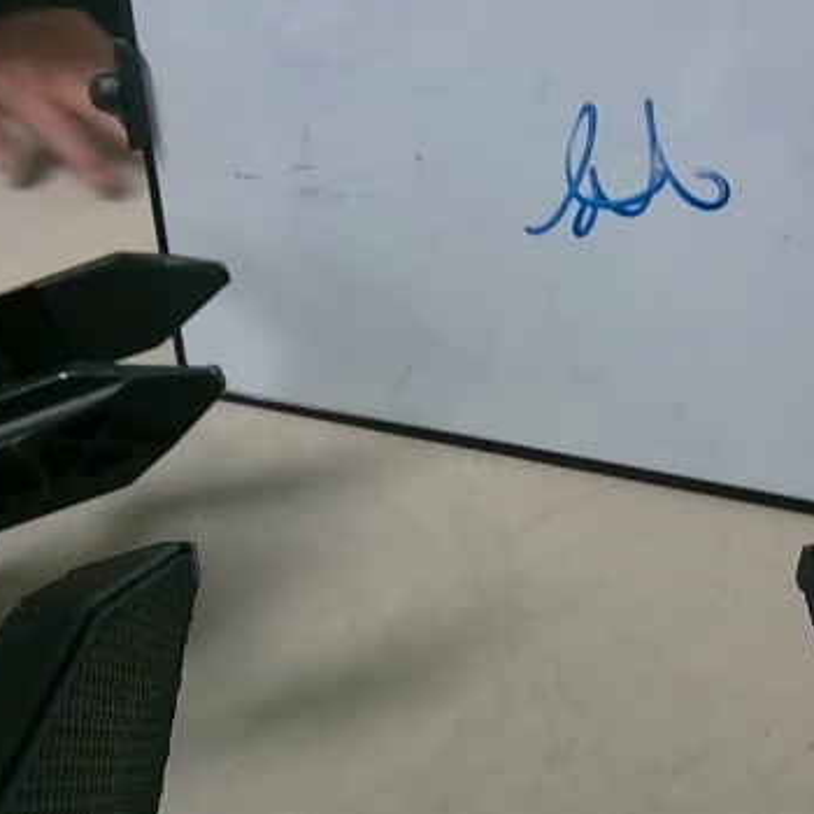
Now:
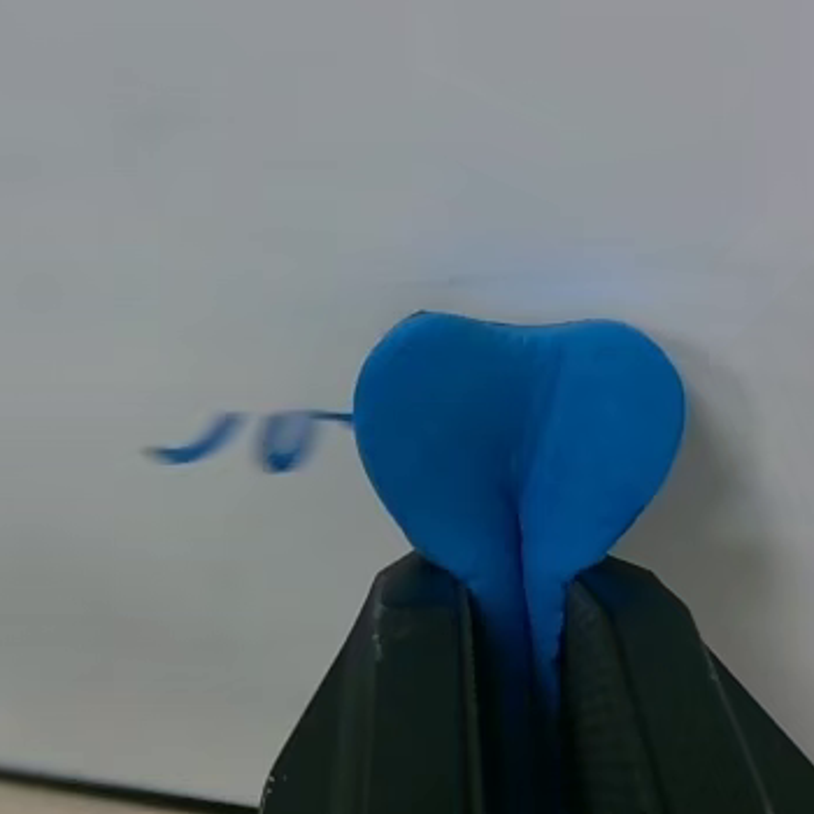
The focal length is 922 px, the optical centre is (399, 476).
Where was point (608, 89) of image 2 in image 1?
[713, 43]
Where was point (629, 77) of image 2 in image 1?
[721, 38]
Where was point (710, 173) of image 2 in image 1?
[755, 74]
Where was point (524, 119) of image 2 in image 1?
[680, 57]
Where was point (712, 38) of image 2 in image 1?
[752, 20]
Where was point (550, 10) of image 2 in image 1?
[690, 14]
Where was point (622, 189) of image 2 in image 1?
[720, 84]
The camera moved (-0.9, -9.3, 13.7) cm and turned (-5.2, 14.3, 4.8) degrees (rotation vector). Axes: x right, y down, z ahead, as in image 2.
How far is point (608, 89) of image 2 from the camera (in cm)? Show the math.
In image 1: (713, 43)
Lens distortion: small
Without the rotation = (713, 43) rotated by (5.2, -14.3, -4.8) degrees = (441, -56)
Shift in x = 441 − 608 = -167 px
Pixels from centre = 441 − 399 = 42 px
Depth = (focal length × move right − pixels from centre × move ahead) ÷ shift = (922 × (-0.9) − 42 × 13.7) ÷ (-167) = (-829.8 − 575.4) ÷ (-167) = -1405.2 ÷ (-167) = 8.4 cm
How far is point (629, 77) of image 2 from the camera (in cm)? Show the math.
In image 1: (721, 38)
Lens distortion: small
Without the rotation = (721, 38) rotated by (5.2, -14.3, -4.8) degrees = (448, -61)
Shift in x = 448 − 629 = -181 px
Pixels from centre = 448 − 399 = 49 px
Depth = (focal length × move right − pixels from centre × move ahead) ÷ shift = (922 × (-0.9) − 49 × 13.7) ÷ (-181) = (-829.8 − 671.3) ÷ (-181) = -1501.1 ÷ (-181) = 8.3 cm
